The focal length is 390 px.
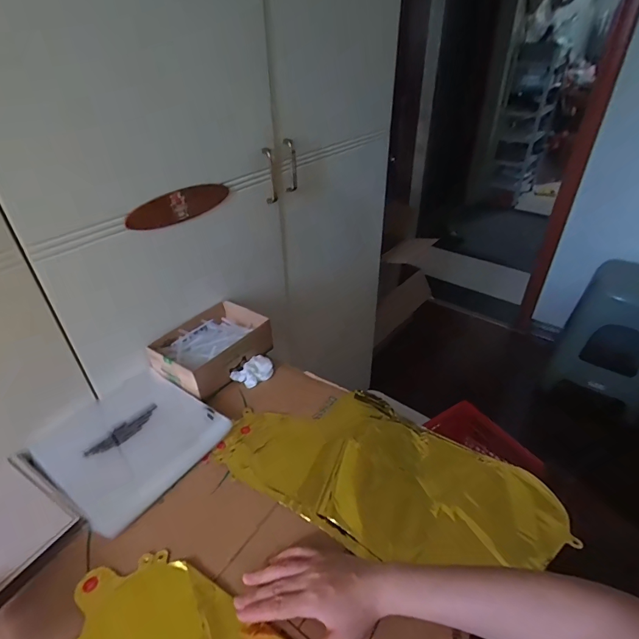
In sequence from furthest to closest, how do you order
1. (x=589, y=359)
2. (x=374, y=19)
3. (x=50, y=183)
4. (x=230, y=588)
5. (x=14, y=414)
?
1. (x=589, y=359)
2. (x=374, y=19)
3. (x=50, y=183)
4. (x=14, y=414)
5. (x=230, y=588)

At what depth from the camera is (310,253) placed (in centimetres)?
140.3

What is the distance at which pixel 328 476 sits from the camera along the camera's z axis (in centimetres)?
52.1

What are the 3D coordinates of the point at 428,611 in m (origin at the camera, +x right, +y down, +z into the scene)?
(0.105, 0.280, 0.373)

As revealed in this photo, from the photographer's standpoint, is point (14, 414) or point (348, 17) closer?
point (14, 414)

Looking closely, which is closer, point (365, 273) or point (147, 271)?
point (147, 271)

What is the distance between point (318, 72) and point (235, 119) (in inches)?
28.59

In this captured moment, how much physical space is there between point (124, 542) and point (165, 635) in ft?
0.396

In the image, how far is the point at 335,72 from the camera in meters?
1.209

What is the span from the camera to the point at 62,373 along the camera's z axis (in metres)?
0.599

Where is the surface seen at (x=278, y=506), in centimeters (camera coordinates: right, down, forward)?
(-5.2, 23.5, 48.8)

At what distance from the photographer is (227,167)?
2.404 feet

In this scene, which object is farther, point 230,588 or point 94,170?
point 94,170

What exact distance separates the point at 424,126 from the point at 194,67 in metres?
2.260

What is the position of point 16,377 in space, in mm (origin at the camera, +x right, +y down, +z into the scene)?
(-440, 84, 564)

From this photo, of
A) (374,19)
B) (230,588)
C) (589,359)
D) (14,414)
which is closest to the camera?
(230,588)

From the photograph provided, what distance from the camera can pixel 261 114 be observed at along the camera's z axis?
70.7 cm

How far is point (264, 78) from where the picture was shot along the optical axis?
0.682m

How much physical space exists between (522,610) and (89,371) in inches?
25.42

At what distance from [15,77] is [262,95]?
370 millimetres

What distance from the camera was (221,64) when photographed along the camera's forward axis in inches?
25.59

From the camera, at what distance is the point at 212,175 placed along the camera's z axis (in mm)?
733

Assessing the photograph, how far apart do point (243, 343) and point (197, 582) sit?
14.00 inches
